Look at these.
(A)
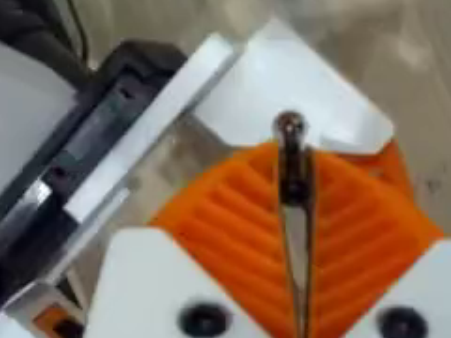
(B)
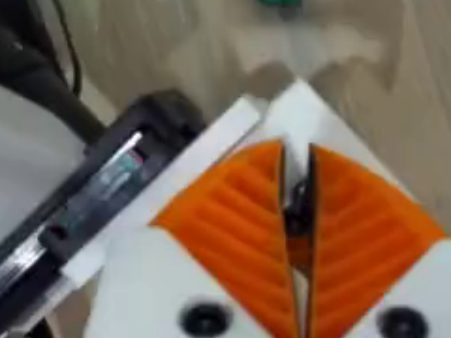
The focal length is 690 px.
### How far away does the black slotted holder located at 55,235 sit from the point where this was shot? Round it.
about 20 centimetres

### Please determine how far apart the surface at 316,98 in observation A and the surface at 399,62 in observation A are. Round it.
about 17 centimetres

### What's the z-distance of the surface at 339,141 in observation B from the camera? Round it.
about 21 centimetres

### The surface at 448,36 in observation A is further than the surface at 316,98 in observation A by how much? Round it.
about 15 centimetres

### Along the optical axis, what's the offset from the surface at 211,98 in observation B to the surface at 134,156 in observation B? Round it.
about -19 centimetres

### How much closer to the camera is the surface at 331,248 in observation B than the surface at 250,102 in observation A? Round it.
7 centimetres

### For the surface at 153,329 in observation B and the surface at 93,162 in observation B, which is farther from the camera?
the surface at 93,162 in observation B

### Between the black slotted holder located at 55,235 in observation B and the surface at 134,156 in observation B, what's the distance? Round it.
about 3 centimetres

